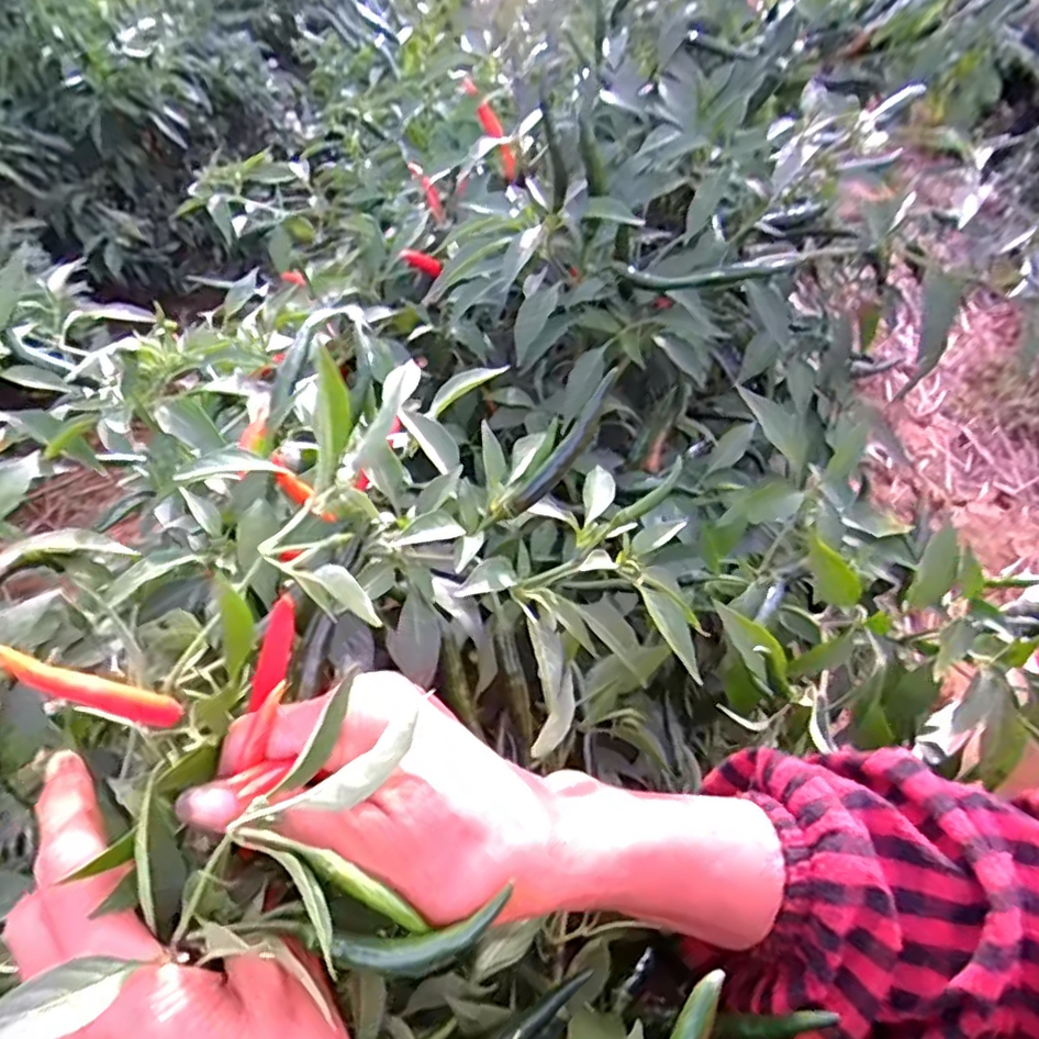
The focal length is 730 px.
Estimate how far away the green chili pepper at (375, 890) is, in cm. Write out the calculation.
Opposite edges: (315, 858), (427, 931)
Physical span ~ 3.9 cm
Apparent span = sqrt((427 - 315)**2 + (931 - 858)**2) = 134 px
Depth = focal length * physical span / apparent span = 730 * 3.9 / 134 = 21.2 cm
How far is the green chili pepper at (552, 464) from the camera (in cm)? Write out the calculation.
Opposite edges: (620, 371), (486, 523)
Physical span ~ 8.0 cm
Apparent span = sqrt((620 - 486)**2 + (523 - 371)**2) = 203 px
Depth = focal length * physical span / apparent span = 730 * 8.0 / 203 = 28.8 cm
